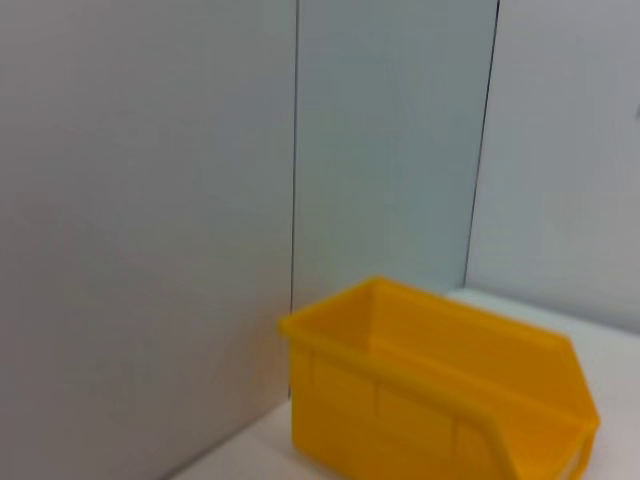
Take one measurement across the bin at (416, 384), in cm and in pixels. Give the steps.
True span: about 22.6 cm
Edge pixels: (290, 379), (583, 379)
Apparent span = 583 - 290 = 293 px
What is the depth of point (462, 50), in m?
0.74
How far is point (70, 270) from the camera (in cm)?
37.9
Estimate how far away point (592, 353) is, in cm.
70.9
